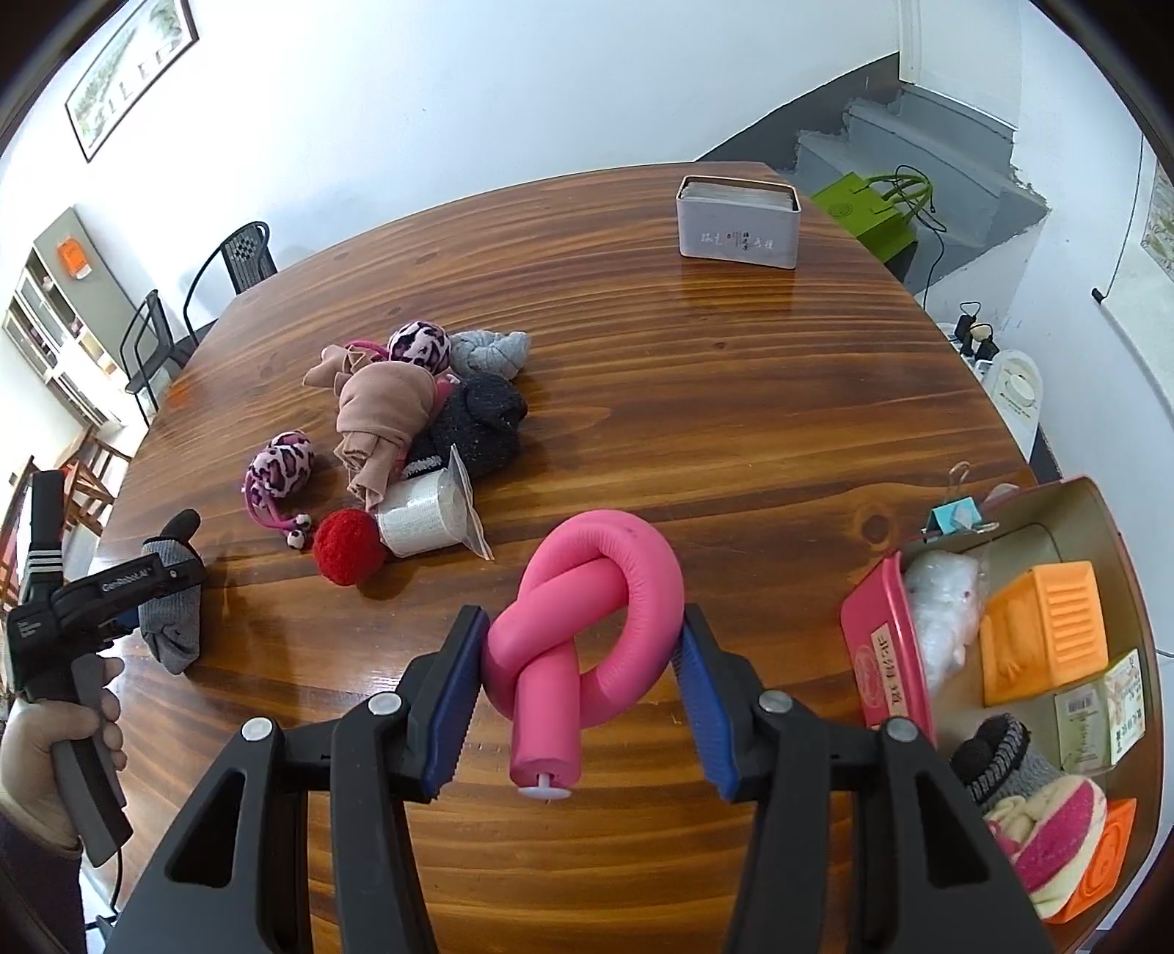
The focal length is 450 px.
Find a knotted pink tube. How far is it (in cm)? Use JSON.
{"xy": [601, 561], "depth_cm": 11.7}
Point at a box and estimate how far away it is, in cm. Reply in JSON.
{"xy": [731, 220], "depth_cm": 30.9}
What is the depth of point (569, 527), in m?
0.121
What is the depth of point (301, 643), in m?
0.221
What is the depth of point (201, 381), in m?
0.457
